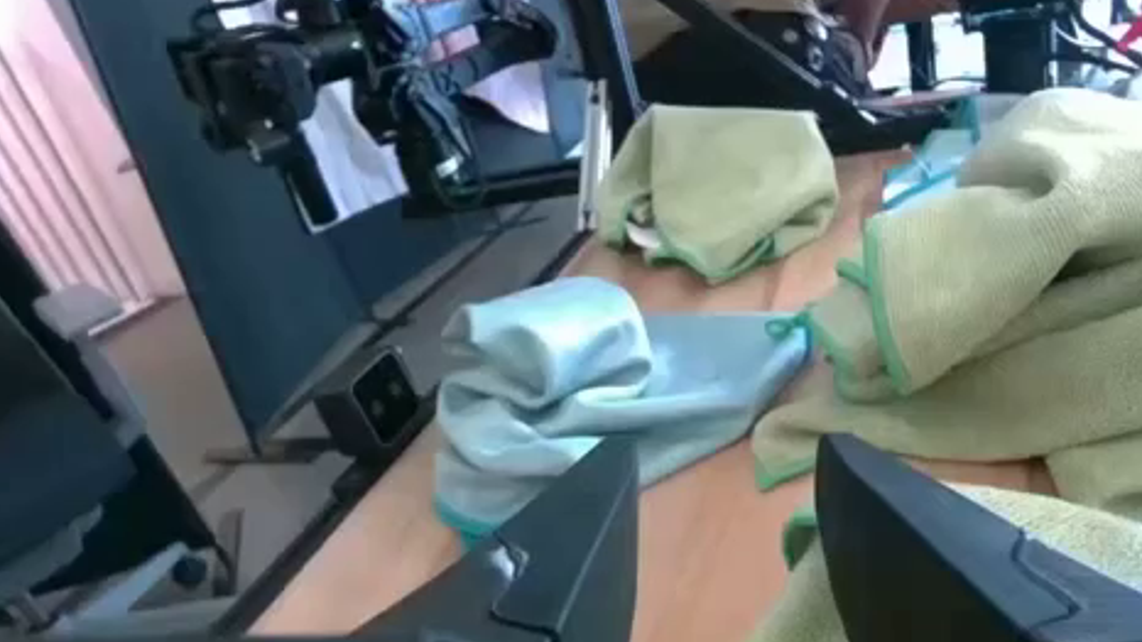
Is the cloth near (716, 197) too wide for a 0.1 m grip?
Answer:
yes
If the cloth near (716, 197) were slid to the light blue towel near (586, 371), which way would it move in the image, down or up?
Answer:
down
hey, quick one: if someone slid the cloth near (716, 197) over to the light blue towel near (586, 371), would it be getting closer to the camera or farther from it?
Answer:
closer
